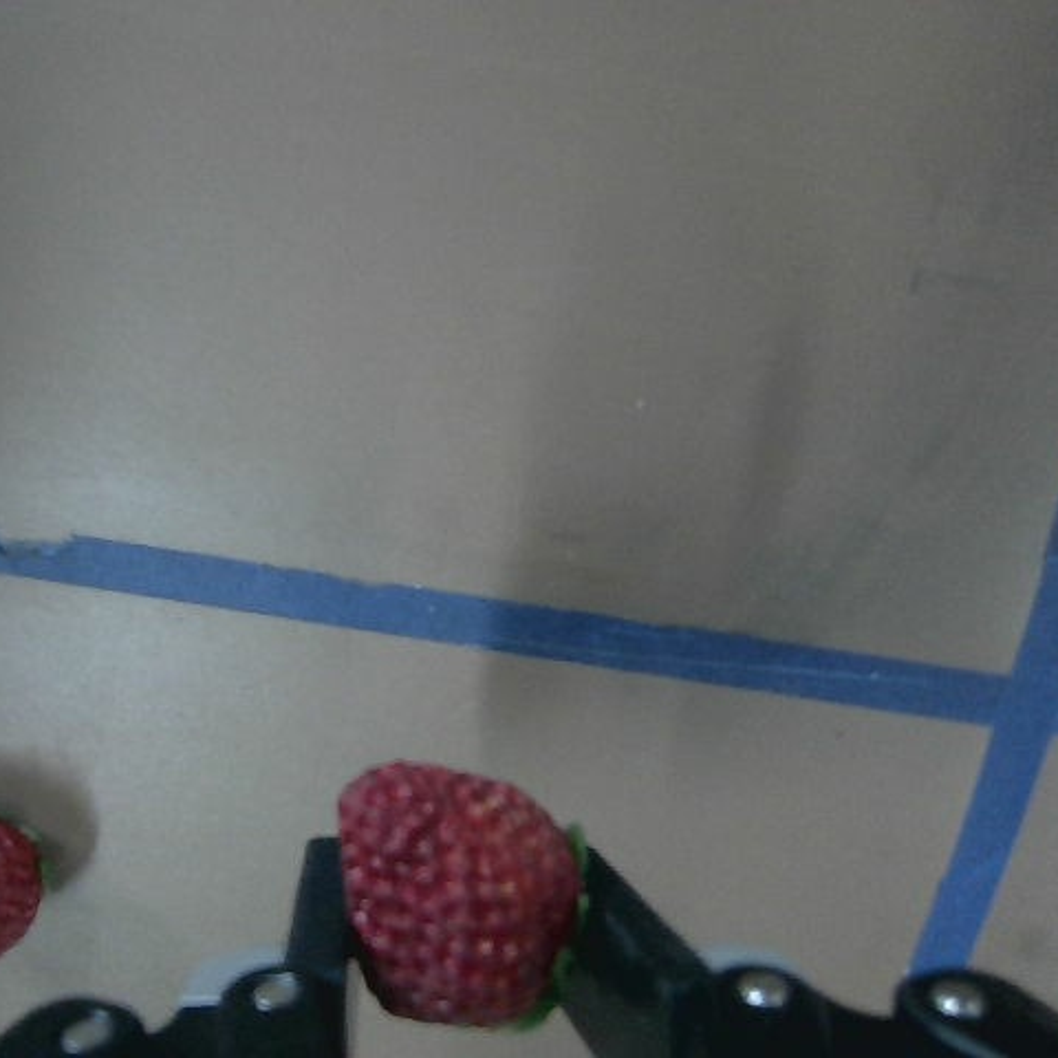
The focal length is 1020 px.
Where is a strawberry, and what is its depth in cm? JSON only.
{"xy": [461, 880], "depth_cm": 12.9}
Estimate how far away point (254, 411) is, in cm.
17.9
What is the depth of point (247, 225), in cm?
17.0
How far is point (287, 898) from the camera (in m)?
0.206
